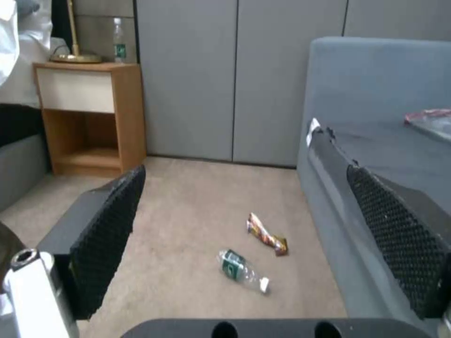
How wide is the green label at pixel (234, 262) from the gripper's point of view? 2.4 inches.
